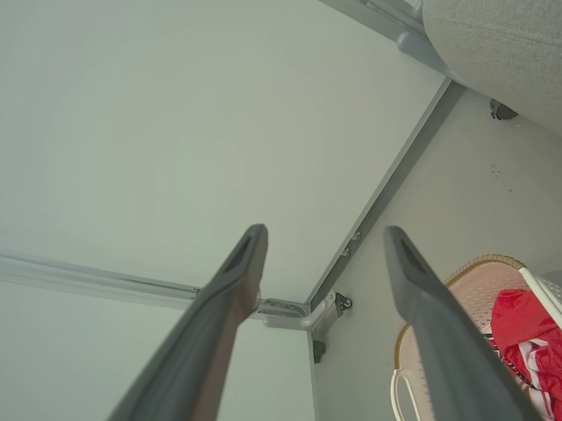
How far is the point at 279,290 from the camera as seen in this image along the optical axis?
3.708 feet

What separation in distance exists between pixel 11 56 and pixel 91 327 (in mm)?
693

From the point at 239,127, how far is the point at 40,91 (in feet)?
1.46

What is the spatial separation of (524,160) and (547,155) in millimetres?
41

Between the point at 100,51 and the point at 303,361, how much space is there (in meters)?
1.02

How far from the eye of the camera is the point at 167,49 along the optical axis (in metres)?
0.66

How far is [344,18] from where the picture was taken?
61.6cm

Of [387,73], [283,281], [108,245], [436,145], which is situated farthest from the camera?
[283,281]

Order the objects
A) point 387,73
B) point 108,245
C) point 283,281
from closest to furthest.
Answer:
1. point 387,73
2. point 108,245
3. point 283,281

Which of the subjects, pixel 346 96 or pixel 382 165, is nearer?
pixel 346 96

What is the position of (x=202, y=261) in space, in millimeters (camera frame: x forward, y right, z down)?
(1030, -263, 175)

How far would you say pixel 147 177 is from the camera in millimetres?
840

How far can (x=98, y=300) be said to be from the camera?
929 millimetres

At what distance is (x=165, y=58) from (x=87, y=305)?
72.8 cm

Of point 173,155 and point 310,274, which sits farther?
point 310,274

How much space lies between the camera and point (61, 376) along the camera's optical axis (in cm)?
75.7

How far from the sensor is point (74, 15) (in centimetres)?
62.1

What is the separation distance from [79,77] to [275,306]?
3.009 ft

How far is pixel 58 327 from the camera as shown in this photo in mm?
842

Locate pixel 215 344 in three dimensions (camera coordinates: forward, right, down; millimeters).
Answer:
(71, -15, 32)

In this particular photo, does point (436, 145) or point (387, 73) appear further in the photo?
point (436, 145)

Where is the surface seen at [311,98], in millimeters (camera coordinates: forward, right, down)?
(715, 75, -276)

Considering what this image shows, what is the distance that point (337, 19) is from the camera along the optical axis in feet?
2.03
